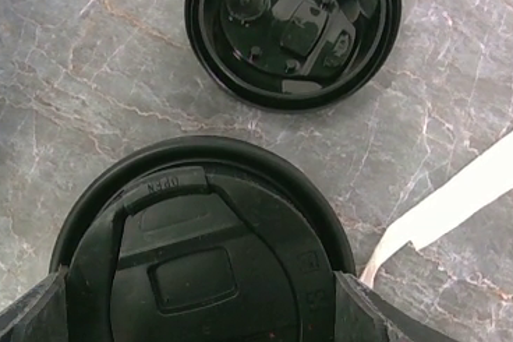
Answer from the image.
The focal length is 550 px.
1. State whether the black lid at 294,2 appears left or right of the gripper.
Right
2. Determine if the end effector, advanced 40 centimeters along its pointing direction, would still be short of the black lid at 294,2.
No
